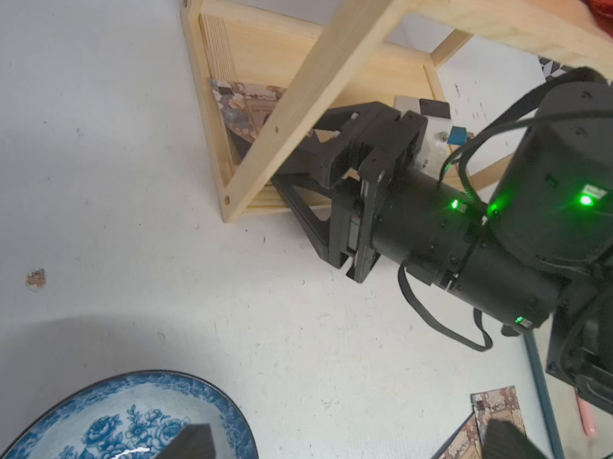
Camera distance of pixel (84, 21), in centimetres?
Looks like 28.2 centimetres.
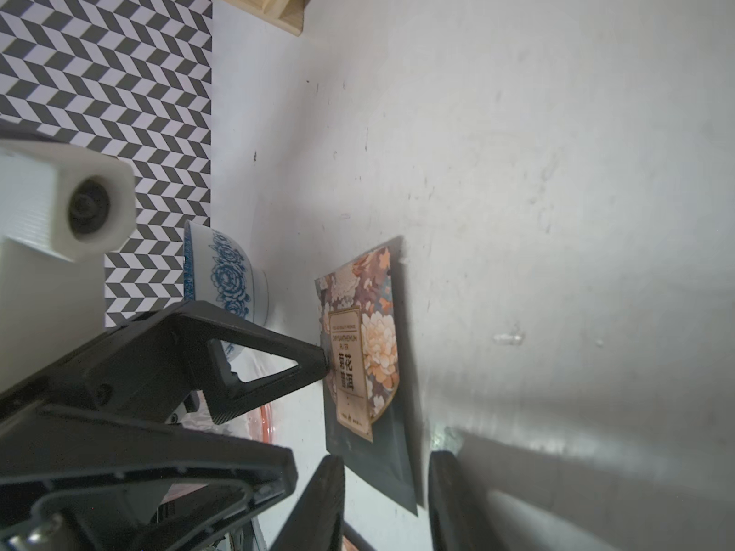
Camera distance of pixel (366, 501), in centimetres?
Looks like 12.9 centimetres.
